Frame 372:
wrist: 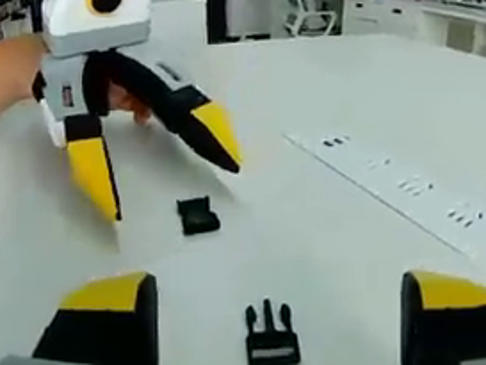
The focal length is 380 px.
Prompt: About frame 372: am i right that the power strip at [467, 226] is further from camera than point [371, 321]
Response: Yes.

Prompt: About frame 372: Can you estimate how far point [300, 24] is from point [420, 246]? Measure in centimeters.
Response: Just about 313.1 centimetres.

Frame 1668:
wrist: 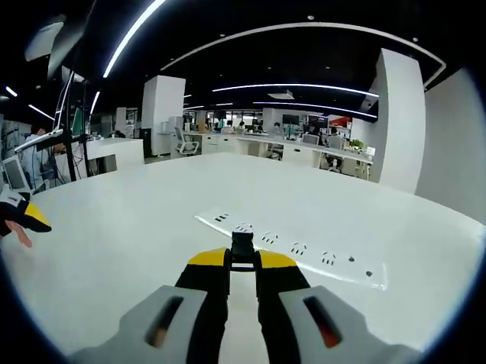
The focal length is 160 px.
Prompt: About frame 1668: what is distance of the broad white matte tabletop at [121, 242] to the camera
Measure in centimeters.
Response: That's 15.8 centimetres.

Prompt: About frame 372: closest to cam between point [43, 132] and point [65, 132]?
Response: Closer: point [65, 132]

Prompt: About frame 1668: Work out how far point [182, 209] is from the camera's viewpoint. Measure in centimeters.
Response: Around 26.5 centimetres.

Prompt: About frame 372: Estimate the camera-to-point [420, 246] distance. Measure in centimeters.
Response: It's roughly 18.5 centimetres from the lens.

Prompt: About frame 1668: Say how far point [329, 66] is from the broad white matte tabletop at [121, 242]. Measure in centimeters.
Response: 403.3 centimetres

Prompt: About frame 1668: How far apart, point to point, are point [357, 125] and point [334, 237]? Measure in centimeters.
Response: Roughly 555.1 centimetres.

